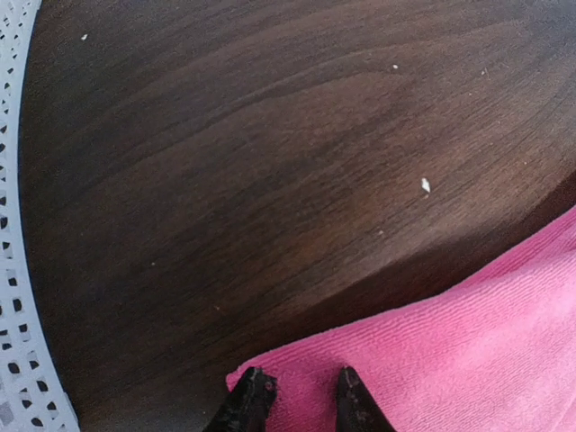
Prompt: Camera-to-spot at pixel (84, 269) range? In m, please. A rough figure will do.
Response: 0.10 metres

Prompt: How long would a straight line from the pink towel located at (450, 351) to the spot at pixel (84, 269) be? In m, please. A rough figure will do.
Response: 0.14 metres

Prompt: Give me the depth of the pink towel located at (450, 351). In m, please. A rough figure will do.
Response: 0.09 metres

